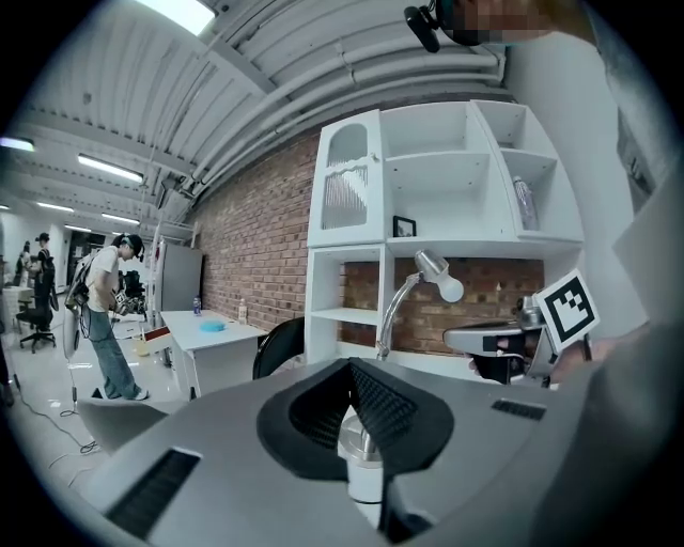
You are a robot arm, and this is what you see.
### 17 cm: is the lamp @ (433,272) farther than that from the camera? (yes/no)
yes

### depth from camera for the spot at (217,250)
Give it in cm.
155.2 cm

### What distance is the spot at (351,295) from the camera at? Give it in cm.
83.4 cm

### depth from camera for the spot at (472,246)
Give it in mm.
432 mm

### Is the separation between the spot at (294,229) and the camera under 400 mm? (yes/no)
no

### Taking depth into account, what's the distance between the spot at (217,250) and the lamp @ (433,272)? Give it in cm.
205.8 cm

